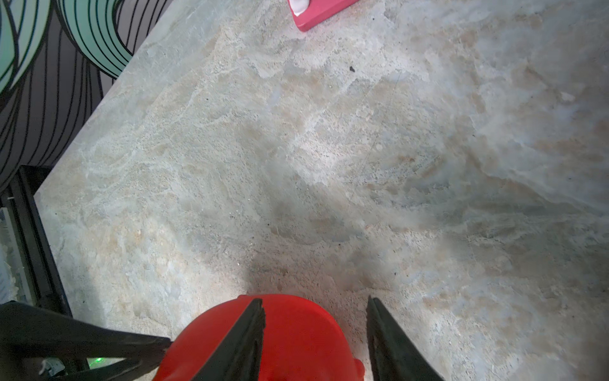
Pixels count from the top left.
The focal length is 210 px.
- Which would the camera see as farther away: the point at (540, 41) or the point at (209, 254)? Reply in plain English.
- The point at (209, 254).
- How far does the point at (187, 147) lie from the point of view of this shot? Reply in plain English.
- The point at (187, 147) sits about 24.4 cm away.
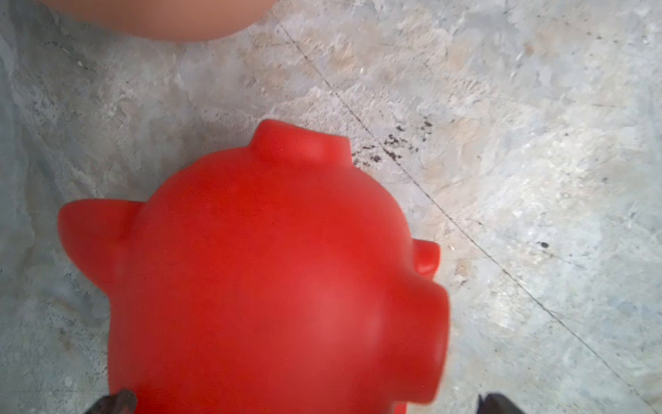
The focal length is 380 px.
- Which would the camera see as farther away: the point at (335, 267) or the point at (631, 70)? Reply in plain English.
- The point at (631, 70).
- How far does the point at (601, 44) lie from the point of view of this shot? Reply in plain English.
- The point at (601, 44) sits about 16.8 cm away.
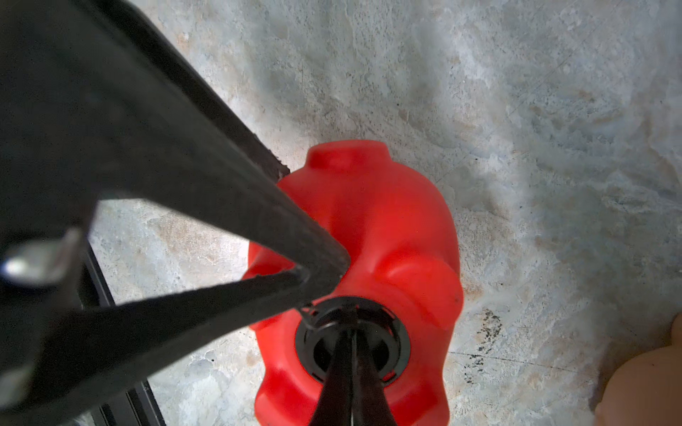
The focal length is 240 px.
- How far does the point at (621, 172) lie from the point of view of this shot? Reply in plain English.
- The point at (621, 172) sits about 16.8 cm away.
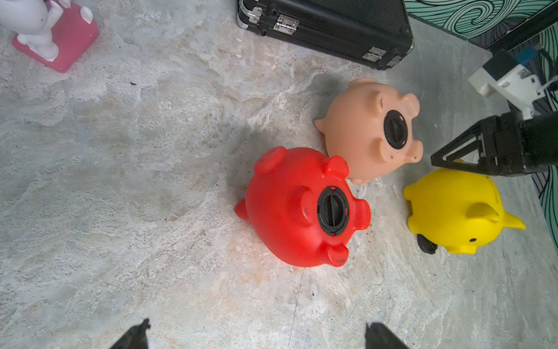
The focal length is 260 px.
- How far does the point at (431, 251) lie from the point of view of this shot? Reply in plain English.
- The point at (431, 251) sits about 42.5 cm away.
